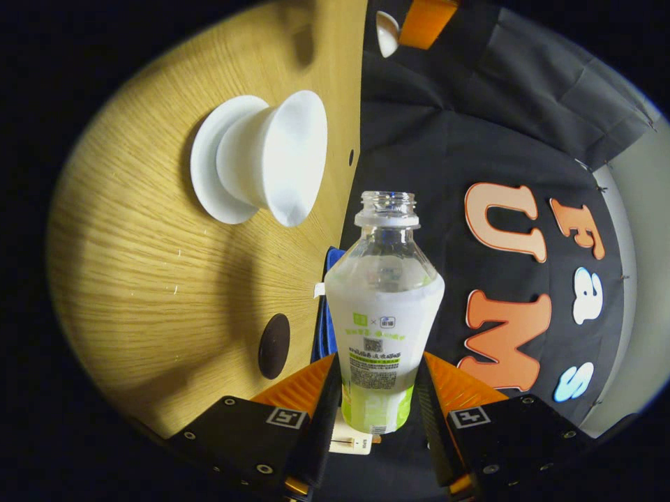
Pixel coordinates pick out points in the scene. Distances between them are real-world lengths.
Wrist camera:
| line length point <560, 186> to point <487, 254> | 517 millimetres |
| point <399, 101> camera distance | 565 millimetres |
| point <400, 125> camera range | 585 millimetres |
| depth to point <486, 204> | 515 millimetres |
